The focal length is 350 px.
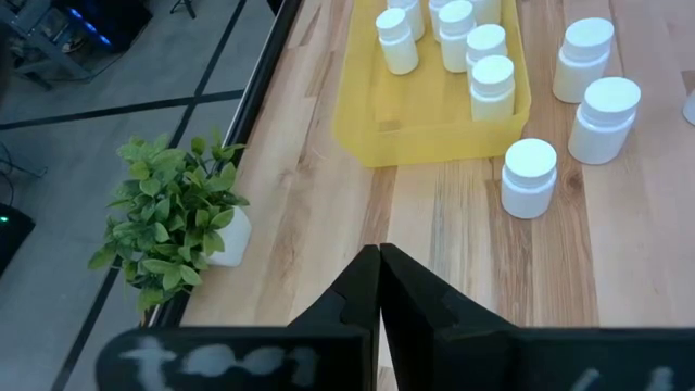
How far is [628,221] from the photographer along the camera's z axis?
28.5 centimetres

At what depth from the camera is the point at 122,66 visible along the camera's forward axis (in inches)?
108.73

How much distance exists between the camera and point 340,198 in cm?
39.5

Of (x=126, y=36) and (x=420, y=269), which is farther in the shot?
(x=126, y=36)

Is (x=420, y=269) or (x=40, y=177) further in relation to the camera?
(x=40, y=177)

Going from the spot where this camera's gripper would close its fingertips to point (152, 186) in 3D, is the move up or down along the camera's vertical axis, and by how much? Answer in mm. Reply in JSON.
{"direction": "up", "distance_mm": 30}

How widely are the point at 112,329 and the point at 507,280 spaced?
1.753 m

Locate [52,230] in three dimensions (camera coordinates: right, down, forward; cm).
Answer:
(-173.1, 18.4, 202.2)

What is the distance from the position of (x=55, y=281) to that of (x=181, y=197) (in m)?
2.063

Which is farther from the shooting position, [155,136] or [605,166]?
[155,136]

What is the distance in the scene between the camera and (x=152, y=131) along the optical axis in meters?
2.151

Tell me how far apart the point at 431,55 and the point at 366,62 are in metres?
0.084

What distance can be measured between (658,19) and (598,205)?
229 millimetres

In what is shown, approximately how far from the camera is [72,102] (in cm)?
277.0

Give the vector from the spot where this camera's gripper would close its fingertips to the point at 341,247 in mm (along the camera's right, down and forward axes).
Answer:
(-19, 31, 257)

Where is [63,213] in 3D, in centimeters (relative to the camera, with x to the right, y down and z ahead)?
(-170.5, 8.5, 206.8)

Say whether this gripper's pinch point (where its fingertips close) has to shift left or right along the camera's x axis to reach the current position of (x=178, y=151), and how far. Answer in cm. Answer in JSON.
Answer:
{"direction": "left", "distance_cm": 15.4}

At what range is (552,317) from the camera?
0.273 metres

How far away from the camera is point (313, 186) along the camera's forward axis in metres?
0.418

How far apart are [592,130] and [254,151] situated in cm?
38.4

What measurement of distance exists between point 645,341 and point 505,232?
303 mm

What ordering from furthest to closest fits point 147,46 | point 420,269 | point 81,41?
1. point 81,41
2. point 147,46
3. point 420,269

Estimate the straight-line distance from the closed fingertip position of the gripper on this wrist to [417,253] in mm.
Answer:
233

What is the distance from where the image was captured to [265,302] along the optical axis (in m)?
0.367

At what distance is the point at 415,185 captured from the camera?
37.0 cm

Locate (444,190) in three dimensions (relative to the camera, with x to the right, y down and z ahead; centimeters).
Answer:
(9.5, -0.9, 35.5)

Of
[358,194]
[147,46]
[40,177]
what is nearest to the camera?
[358,194]
